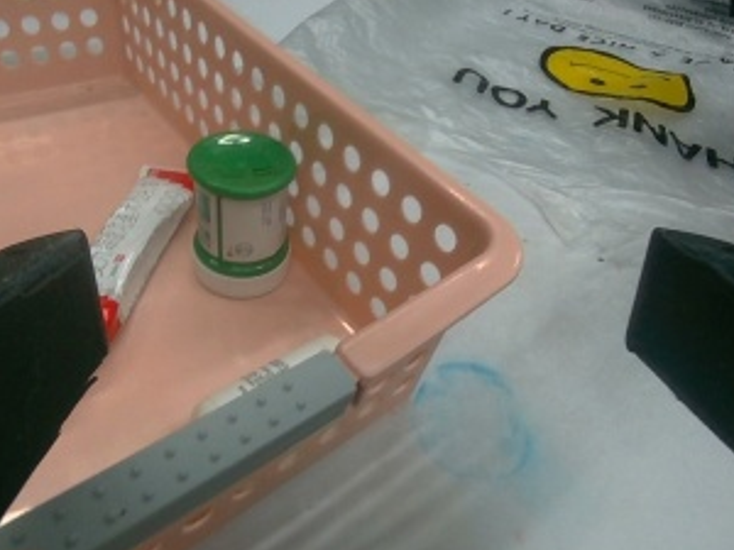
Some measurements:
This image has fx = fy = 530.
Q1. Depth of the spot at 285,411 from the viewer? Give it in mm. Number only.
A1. 98

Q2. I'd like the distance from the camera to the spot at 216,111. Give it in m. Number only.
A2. 0.244

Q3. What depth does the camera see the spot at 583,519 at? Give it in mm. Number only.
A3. 181

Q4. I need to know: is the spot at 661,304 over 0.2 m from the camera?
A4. No.

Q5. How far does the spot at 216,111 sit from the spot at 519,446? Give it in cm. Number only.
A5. 19.3

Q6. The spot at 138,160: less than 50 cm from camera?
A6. Yes.

